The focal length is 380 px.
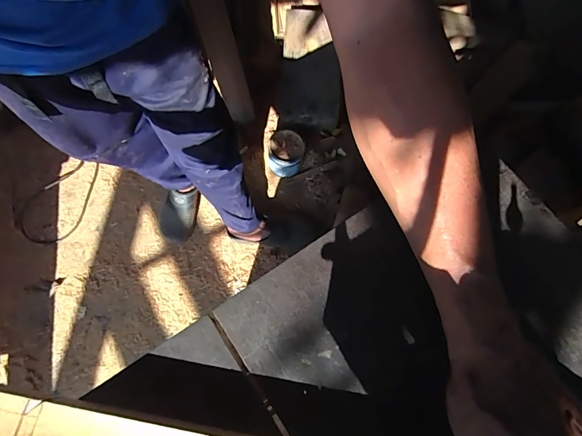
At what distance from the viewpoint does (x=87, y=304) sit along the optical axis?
1.127 metres

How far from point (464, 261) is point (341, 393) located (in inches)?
5.23

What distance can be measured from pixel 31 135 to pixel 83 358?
72.9cm

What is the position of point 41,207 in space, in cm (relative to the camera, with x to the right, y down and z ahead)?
(-78.7, -3.3, 119.7)

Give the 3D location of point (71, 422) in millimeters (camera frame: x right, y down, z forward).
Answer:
(-145, 135, 250)

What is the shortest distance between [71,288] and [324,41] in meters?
1.104

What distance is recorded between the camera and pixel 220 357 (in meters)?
0.291

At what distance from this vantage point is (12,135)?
1.212 metres

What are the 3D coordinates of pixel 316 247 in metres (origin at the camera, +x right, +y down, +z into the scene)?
(0.022, 0.025, 0.322)

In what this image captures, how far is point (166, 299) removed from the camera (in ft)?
3.744

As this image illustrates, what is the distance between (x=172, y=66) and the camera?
634 mm

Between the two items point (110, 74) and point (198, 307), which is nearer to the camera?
point (110, 74)

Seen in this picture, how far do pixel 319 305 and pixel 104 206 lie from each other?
1115 millimetres

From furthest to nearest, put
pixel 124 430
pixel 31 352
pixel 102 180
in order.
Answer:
pixel 102 180, pixel 31 352, pixel 124 430

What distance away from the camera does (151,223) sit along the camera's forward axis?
1.210 m

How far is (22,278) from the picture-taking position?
1.138 metres

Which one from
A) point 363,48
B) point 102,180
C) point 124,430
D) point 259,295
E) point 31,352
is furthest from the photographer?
point 102,180

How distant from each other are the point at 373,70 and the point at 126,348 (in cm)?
109.3

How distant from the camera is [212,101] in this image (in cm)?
74.2

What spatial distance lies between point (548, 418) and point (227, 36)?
1108 millimetres

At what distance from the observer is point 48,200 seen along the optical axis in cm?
120.6

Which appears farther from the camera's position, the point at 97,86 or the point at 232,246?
the point at 232,246

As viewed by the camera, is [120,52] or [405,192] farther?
[120,52]
